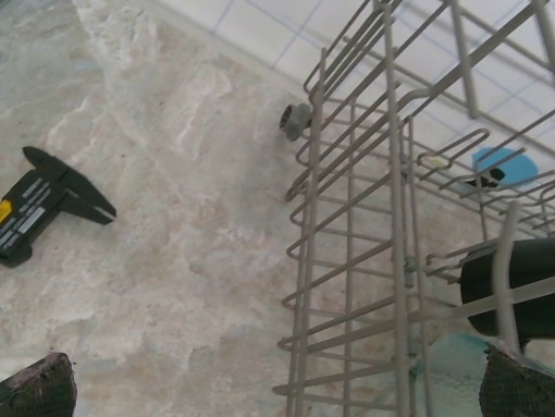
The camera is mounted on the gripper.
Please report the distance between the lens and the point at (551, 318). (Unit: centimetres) About 29.4cm.
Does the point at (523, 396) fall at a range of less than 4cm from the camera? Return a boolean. false
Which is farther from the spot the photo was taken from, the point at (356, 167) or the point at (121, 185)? The point at (356, 167), I'd say.
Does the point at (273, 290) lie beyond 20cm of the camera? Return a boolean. true
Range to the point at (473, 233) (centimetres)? About 49.0cm.
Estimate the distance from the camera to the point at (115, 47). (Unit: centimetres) Depth: 37.8cm.
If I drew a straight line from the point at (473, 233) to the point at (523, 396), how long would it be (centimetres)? 45.0cm or so.
